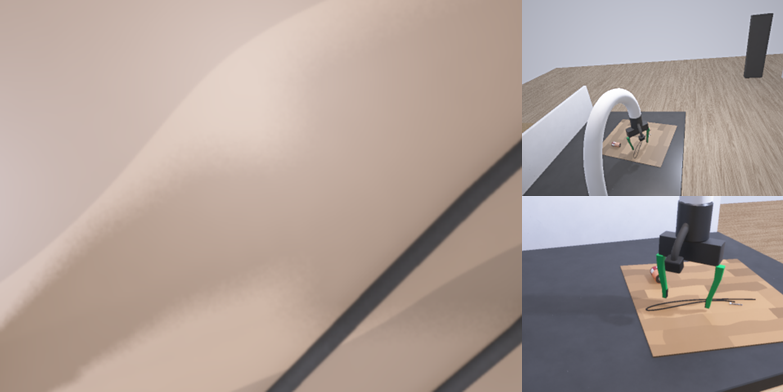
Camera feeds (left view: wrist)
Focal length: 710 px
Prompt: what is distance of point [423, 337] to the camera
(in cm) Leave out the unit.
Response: 10.8

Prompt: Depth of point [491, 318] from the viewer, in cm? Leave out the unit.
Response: 10.7

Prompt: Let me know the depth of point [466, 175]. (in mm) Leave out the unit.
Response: 102

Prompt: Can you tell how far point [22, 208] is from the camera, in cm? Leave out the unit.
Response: 10.5

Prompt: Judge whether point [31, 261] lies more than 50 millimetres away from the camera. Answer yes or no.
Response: yes

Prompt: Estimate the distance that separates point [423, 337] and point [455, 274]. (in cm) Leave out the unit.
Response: 1.1

